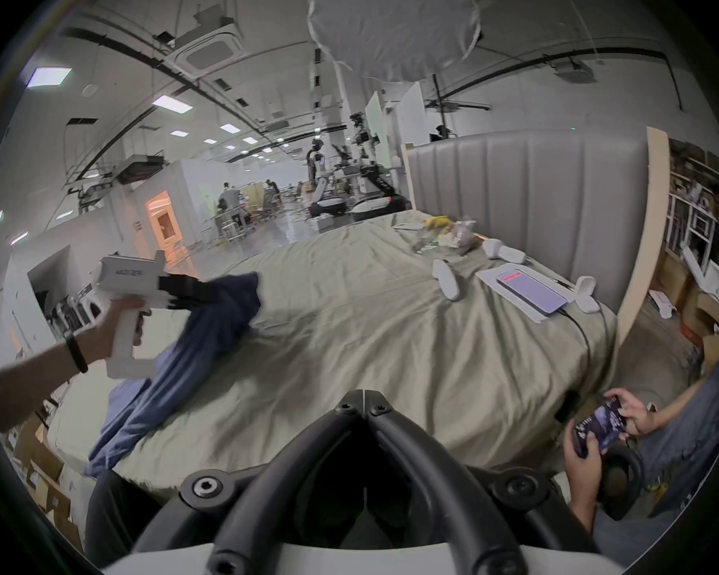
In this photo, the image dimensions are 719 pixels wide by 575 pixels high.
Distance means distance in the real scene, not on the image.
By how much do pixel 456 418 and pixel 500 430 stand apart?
63mm

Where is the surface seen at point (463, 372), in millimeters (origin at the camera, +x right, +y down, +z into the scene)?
(152, 124, 295)

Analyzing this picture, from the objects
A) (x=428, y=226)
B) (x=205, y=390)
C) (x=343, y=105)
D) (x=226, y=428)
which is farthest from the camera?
(x=343, y=105)

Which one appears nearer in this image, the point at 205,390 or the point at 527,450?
the point at 527,450

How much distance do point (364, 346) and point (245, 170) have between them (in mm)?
8040

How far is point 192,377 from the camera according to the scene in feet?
1.101

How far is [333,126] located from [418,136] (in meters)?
5.209

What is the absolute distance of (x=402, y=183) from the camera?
150.21 inches

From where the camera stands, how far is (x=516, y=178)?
1.531 ft

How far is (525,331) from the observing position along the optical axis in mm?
322

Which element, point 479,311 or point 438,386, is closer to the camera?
point 438,386

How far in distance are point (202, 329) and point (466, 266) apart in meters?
0.627

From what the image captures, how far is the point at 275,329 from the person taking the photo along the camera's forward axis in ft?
1.624

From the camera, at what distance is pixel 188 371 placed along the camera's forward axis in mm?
334

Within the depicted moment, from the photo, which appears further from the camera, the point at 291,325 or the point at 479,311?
the point at 291,325

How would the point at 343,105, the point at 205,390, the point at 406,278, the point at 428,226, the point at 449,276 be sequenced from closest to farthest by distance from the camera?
the point at 205,390 → the point at 449,276 → the point at 406,278 → the point at 428,226 → the point at 343,105

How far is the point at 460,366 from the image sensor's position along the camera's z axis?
0.305 meters

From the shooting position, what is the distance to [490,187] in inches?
22.85

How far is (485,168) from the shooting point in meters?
0.570

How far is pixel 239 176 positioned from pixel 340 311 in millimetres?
7870

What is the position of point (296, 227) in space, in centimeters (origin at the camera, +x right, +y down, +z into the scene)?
(-128.1, -121.9, 440.9)

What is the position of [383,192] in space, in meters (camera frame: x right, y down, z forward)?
(0.310, -1.263, 2.839)

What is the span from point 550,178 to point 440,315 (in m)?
0.422
